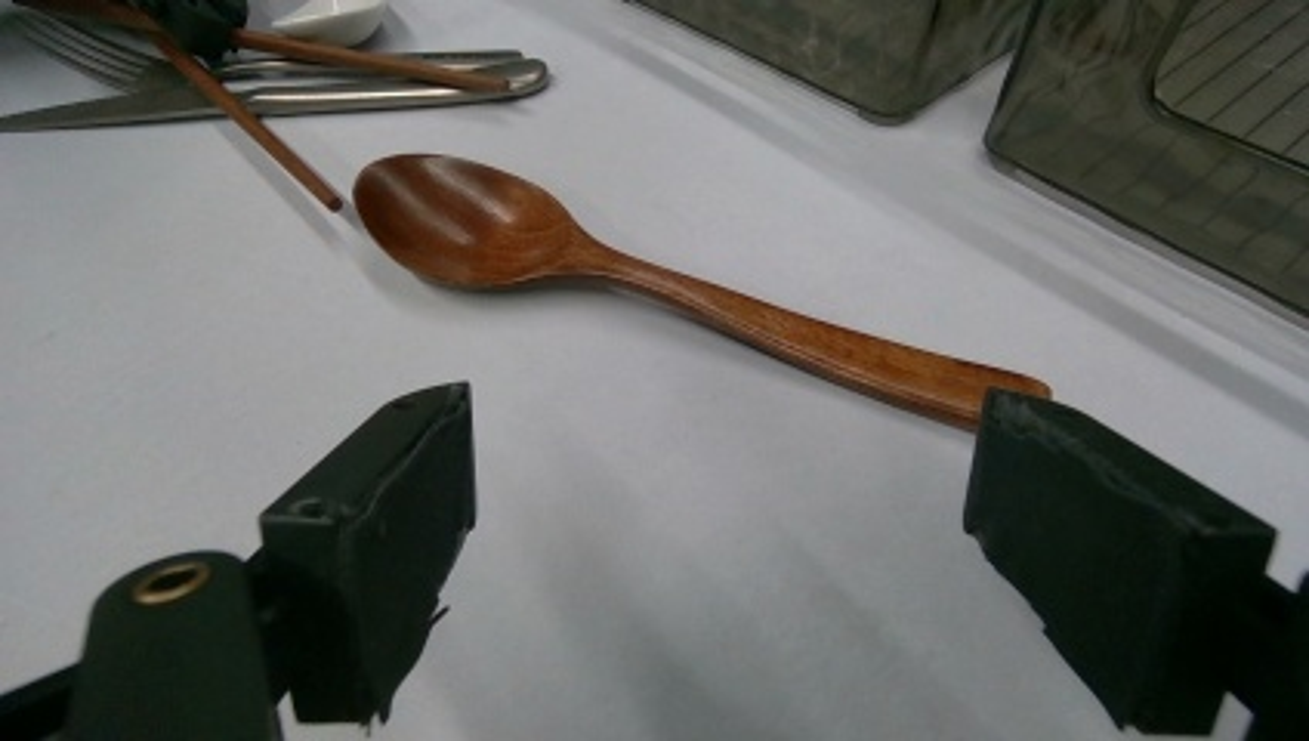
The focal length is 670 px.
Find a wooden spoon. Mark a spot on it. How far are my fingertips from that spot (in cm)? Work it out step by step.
Where the fingertips would meet: at (706, 409), depth ≈ 11.2 cm
Wooden spoon: at (618, 270), depth ≈ 16.9 cm
Ahead = object depth - fingertip depth = 16.9 - 11.2 = 5.7 cm
Right of the fingertips ≈ -1.8 cm
Down from the fingertips ≈ -3.2 cm
Total distance = √(ahead² + right² + down²) = √(5.7² + (-1.8)² + (-3.2)²) = 6.8 cm
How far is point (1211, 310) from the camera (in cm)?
15.8
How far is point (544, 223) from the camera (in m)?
0.177
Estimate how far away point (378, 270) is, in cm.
19.2
